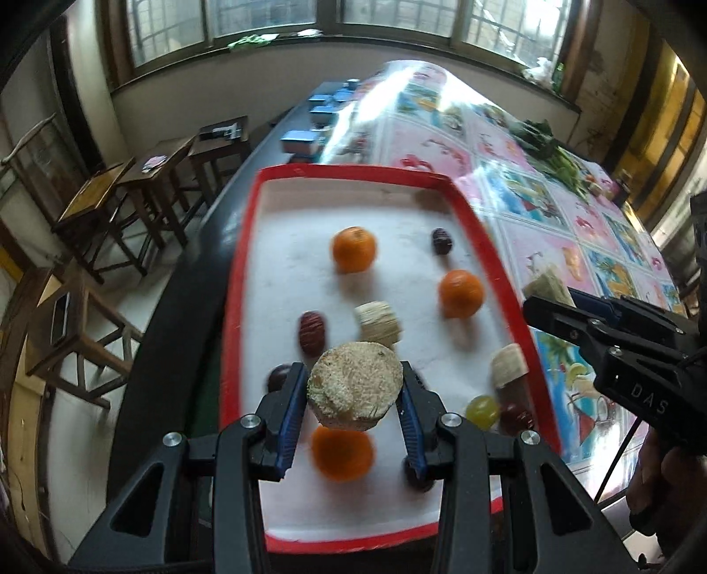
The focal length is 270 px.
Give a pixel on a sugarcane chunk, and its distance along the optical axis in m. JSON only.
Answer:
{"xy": [356, 392], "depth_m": 0.097}

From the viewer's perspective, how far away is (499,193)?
31.3 centimetres

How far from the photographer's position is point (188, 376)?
0.16 metres

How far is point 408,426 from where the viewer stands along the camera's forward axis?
0.09 meters

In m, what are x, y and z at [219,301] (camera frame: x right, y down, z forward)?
(-0.104, 0.003, 0.198)

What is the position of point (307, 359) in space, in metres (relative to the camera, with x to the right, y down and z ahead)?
(-0.029, 0.041, 0.177)

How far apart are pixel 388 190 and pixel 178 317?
239 millimetres

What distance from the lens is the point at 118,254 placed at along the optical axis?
111.5 centimetres

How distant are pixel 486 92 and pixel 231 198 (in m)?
1.35

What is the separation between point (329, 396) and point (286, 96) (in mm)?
1475

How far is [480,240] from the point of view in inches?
8.92

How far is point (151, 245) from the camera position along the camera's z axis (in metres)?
1.19

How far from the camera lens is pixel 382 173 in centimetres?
25.6

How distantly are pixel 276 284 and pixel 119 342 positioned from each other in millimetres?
1209

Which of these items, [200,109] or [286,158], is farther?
[200,109]

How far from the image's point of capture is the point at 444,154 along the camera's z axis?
328 millimetres

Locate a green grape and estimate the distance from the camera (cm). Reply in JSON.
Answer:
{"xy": [482, 409], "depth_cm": 14.8}

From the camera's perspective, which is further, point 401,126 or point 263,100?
point 263,100

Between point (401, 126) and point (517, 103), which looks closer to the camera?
point (401, 126)

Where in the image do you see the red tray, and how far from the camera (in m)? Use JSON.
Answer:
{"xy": [241, 283], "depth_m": 0.182}
